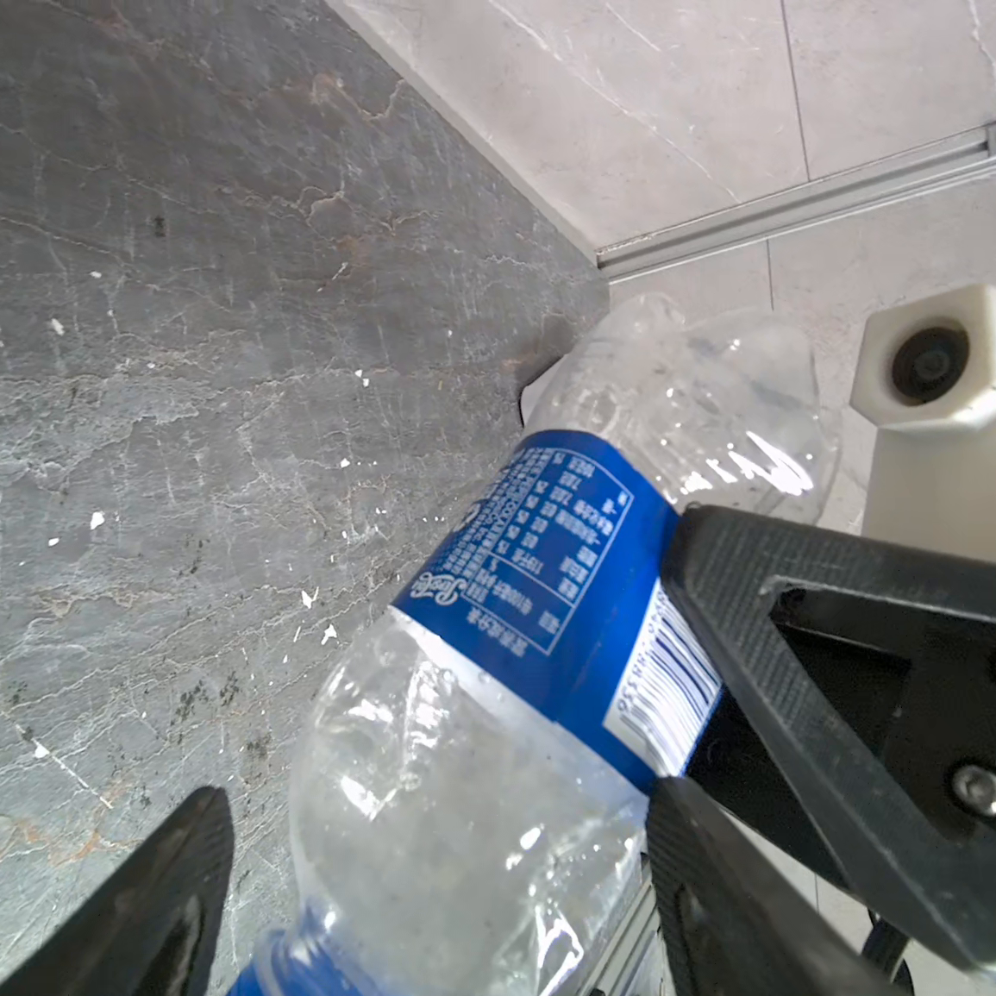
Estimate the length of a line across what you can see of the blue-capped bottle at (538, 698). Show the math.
Real size ~ 5.6 cm
Edges: (379, 618), (681, 770)
Apparent size = sqrt((681 - 379)**2 + (770 - 618)**2) = 338 px
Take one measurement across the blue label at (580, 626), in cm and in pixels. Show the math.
Real size ~ 4.1 cm
Edges: (526, 700), (669, 506)
Apparent size = sqrt((669 - 526)**2 + (700 - 506)**2) = 241 px
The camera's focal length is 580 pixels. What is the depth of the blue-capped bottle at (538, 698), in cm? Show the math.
Depth = focal length * real size / apparent size = 580 * 5.6 / 338 = 9.6 cm
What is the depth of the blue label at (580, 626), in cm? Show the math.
Depth = focal length * real size / apparent size = 580 * 4.1 / 241 = 9.9 cm
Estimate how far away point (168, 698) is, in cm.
24.2
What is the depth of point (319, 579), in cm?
31.4
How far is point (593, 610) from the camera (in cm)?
9.5
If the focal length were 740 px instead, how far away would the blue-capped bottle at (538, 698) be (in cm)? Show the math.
Depth = focal length * real size / apparent size = 740 * 5.6 / 338 = 12.3 cm
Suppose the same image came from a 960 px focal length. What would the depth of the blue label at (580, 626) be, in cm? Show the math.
Depth = focal length * real size / apparent size = 960 * 4.1 / 241 = 16.3 cm
